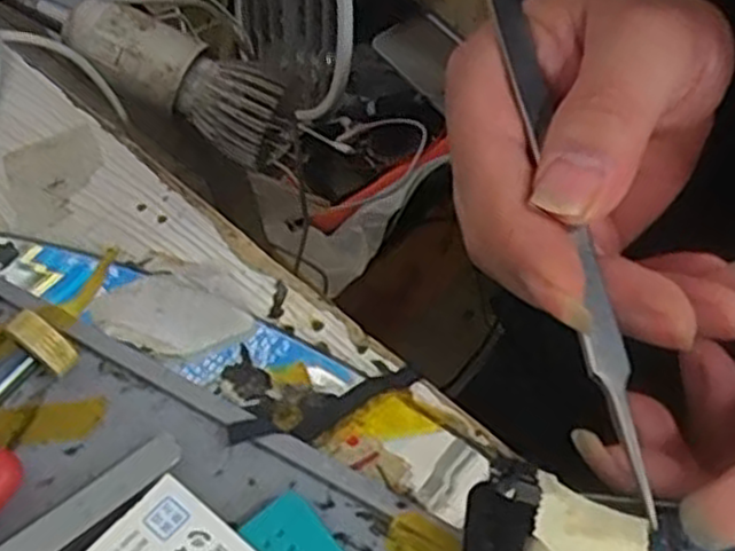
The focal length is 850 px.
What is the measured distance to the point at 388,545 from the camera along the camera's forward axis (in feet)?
0.595

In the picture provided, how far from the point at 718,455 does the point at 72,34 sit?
29.1cm

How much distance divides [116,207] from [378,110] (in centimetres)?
66.3

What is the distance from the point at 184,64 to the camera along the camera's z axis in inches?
13.78

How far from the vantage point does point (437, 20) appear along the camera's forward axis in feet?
3.049

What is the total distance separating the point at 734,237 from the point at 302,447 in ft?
0.471

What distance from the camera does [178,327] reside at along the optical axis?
0.225 m

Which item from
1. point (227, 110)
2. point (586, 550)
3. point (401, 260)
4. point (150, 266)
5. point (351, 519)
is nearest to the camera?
point (586, 550)

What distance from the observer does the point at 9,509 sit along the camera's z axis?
0.640ft

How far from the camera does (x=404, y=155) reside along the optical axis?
2.899 feet

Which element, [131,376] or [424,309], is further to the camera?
[424,309]

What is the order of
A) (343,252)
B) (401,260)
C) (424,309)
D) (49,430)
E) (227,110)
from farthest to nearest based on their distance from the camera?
(424,309)
(401,260)
(343,252)
(227,110)
(49,430)

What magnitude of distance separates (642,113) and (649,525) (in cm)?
9.4

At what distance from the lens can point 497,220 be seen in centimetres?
19.3

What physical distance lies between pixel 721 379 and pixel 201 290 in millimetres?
137

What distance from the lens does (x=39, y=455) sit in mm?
204

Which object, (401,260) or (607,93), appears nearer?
(607,93)

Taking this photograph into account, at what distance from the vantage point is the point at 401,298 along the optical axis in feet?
3.241

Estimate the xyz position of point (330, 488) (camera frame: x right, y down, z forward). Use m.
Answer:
(-0.008, 0.048, 0.190)

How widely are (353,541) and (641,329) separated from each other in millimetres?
78

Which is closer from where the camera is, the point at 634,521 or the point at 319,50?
the point at 634,521

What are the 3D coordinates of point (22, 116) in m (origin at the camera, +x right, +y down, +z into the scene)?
(-0.118, -0.054, 0.287)

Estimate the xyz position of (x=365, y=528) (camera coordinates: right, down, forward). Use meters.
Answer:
(0.000, 0.055, 0.184)
